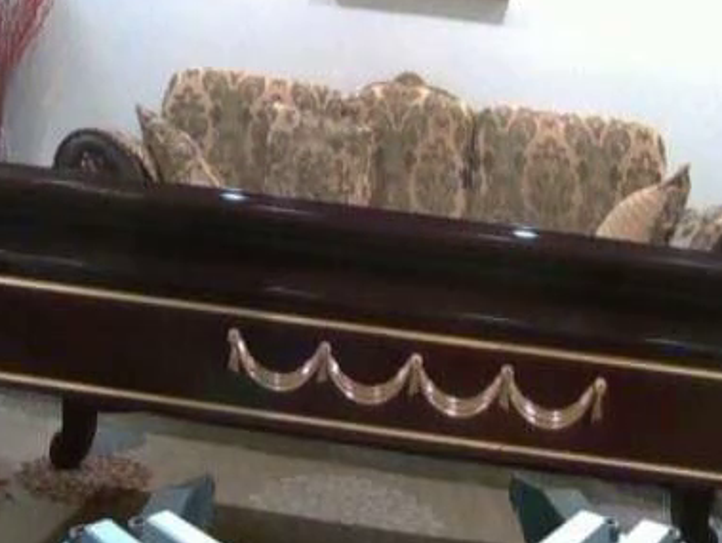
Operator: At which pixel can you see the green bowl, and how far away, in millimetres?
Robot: not in view
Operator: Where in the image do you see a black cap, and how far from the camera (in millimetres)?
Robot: black cap not visible
